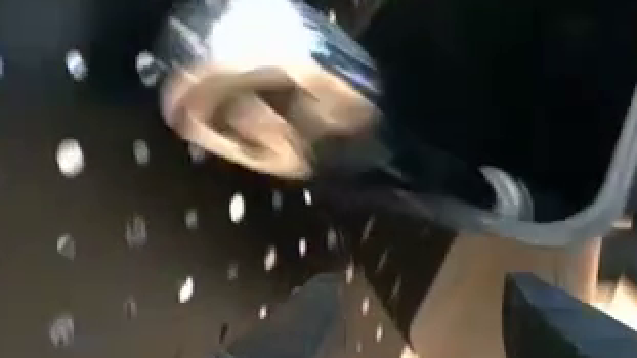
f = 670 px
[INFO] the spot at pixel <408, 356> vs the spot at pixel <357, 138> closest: The spot at pixel <357, 138>
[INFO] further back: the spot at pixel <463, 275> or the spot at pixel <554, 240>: The spot at pixel <463, 275>
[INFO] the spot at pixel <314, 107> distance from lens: 15.9 centimeters
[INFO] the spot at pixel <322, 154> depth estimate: 17.1 centimeters
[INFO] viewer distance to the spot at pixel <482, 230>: 15.5 centimeters
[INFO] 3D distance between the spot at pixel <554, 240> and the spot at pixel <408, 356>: 20.3 centimeters
